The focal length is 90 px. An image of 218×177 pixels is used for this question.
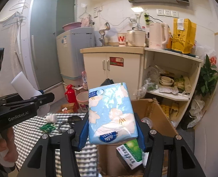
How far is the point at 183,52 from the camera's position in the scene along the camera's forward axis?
0.493m

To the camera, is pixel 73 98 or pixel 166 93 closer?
pixel 166 93

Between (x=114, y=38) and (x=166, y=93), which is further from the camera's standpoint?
(x=114, y=38)

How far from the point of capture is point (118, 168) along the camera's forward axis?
0.225m

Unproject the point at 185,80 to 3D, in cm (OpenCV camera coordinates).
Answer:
(73.4, -8.6, 64.8)

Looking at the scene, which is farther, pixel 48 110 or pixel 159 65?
pixel 159 65

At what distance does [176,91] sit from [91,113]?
0.811m

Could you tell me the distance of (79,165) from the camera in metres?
0.208

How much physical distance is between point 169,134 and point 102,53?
32.81 inches

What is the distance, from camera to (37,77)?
107.0 centimetres

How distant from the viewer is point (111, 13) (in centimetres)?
95.9

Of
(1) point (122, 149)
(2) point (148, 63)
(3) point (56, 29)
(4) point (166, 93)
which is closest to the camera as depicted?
(1) point (122, 149)

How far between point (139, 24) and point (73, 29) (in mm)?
789

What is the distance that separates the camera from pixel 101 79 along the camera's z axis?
99.7cm

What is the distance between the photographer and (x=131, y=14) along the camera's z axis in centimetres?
82.2

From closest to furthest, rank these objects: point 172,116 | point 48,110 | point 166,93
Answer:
point 48,110 → point 166,93 → point 172,116

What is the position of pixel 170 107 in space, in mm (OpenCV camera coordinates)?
(736, 225, 894)

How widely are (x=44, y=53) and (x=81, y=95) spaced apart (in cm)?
88.2

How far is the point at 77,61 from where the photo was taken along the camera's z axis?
1076mm

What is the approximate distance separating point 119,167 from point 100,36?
4.719ft

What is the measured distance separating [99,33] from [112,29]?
22.8cm

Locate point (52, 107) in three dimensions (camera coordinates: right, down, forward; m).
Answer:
(-0.938, 0.311, 1.294)

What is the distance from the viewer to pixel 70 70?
44.06 inches
